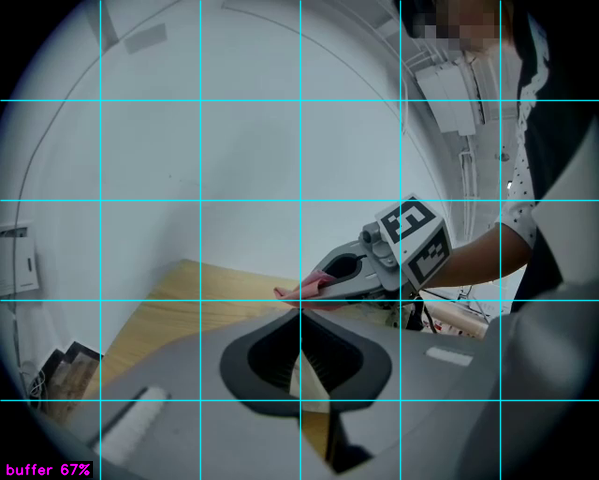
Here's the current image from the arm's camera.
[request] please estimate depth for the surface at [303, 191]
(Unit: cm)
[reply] 57 cm
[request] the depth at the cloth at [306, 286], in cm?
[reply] 18 cm
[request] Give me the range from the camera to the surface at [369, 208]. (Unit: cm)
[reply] 77 cm
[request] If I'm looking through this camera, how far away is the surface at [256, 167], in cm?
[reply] 47 cm
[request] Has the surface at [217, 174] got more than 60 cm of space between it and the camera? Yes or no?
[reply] No
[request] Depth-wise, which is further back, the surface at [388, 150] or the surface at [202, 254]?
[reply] The surface at [388, 150]
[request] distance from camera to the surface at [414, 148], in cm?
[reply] 101 cm
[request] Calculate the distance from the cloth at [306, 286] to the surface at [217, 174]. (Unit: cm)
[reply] 47 cm
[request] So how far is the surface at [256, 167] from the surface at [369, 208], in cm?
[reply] 65 cm
